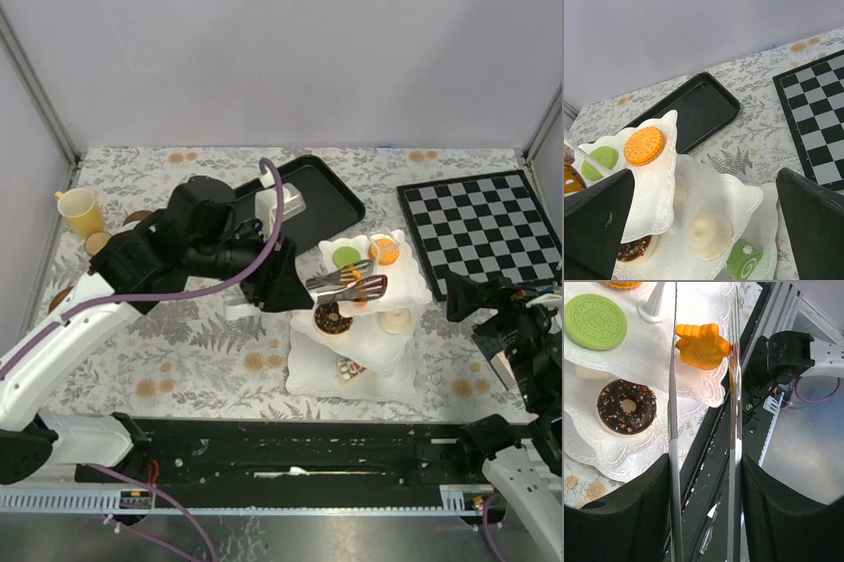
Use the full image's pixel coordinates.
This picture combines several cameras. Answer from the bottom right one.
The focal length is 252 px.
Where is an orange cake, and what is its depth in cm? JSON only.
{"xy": [703, 345], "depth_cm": 15.6}
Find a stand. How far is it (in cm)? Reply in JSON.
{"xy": [643, 352], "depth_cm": 20.3}
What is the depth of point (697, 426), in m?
0.497
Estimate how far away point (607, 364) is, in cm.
18.7
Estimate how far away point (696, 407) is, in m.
0.497
